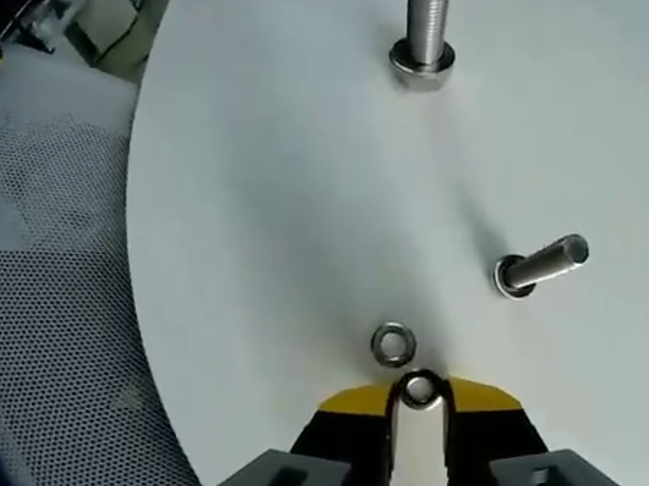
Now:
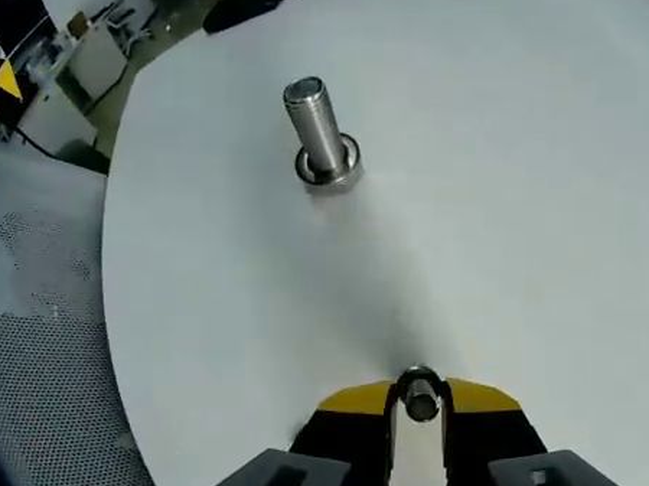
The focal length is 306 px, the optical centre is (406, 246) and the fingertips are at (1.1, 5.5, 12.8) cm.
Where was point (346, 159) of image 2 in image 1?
[443, 58]
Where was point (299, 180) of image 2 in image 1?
[387, 73]
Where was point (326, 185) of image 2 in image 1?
[422, 75]
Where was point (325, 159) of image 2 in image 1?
[426, 51]
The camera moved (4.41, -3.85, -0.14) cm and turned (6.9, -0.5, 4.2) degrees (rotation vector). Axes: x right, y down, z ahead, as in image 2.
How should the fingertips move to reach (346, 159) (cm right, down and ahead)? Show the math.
Match in image 1: (443, 58)
Lens distortion: significant, but it mostly cancels in the depth
Without the rotation = (443, 58) rotated by (-6.9, 0.5, -4.2) degrees = (432, 103)
Parallax in x = 432 - 346 = 86 px
Pixels from centre = 432 - 406 = 26 px
Depth = (focal length * move right - pixels from centre * move ahead) / parallax = (306 * 4.41 - 26 * (-0.14)) / 86 = (1349.46 - (-3.64)) / 86 = 1353.1 / 86 = 15.7 cm
Right of the camera ≈ -3.2 cm
Down from the camera ≈ -4.7 cm
Offset = (right, down, depth) - fingertips = (-3.2, -4.7, 15.7) - (1.1, 5.5, 12.8) = (-4.3, -10.2, 2.9) cm
If I closed now, would that point be between the fingertips? no
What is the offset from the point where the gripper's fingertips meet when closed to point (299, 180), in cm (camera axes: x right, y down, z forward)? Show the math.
Match in image 1: (387, 73)
Lens distortion: significant, but it mostly cancels in the depth
Without the rotation = (387, 73) rotated by (-6.9, 0.5, -4.2) degrees = (380, 120)
Parallax in x = 380 - 299 = 81 px
Pixels from centre = 380 - 406 = -26 px
Depth = (focal length * move right - pixels from centre * move ahead) / parallax = (306 * 4.41 - (-26) * (-0.14)) / 81 = (1349.46 - 3.64) / 81 = 1345.82 / 81 = 16.6 cm
Right of the camera ≈ -6.2 cm
Down from the camera ≈ -3.8 cm
Offset = (right, down, depth) - fingertips = (-6.2, -3.8, 16.6) - (1.1, 5.5, 12.8) = (-7.3, -9.3, 3.8) cm
If I closed now, would that point be between the fingertips? no
